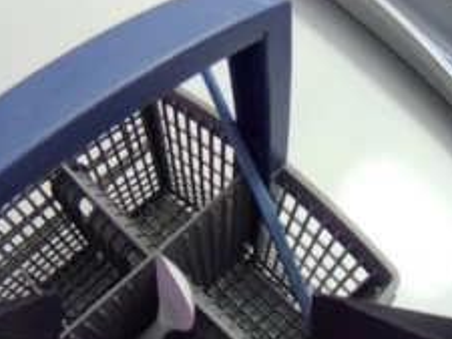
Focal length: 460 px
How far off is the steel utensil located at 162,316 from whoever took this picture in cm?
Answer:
17.3 centimetres.
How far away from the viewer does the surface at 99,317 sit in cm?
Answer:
16.0 centimetres.
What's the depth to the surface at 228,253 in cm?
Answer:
23.6 centimetres.
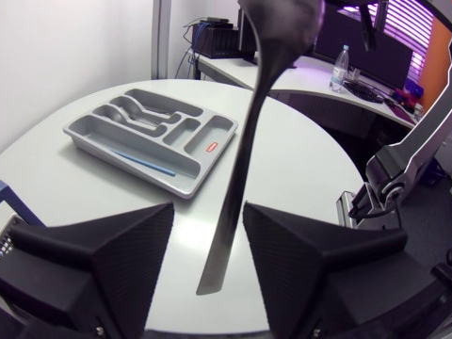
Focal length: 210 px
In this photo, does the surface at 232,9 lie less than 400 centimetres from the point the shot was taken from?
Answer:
Yes.
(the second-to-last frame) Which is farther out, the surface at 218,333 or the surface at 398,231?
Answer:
The surface at 398,231.
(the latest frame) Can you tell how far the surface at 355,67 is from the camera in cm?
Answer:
128.6 centimetres.
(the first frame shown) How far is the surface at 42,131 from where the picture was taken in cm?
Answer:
7.3 centimetres.
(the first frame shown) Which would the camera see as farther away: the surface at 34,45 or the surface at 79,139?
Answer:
The surface at 34,45.
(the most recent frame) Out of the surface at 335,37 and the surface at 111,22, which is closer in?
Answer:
The surface at 111,22.
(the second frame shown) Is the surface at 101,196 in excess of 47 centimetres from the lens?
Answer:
No.
